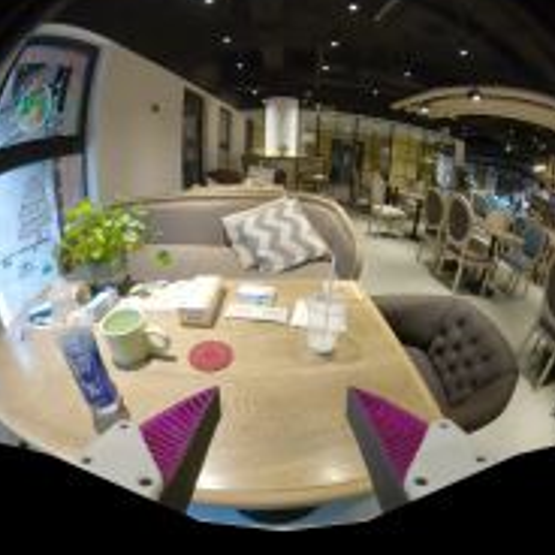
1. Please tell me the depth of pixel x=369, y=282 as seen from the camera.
Around 247.1 centimetres.
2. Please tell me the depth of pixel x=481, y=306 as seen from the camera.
Around 209.9 centimetres.
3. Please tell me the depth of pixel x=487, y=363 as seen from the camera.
Around 57.6 centimetres.
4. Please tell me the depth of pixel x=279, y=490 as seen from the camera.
Around 26.1 centimetres.
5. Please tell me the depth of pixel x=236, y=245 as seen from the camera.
Around 152.1 centimetres.
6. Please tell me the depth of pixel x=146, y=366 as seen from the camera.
Around 45.6 centimetres.
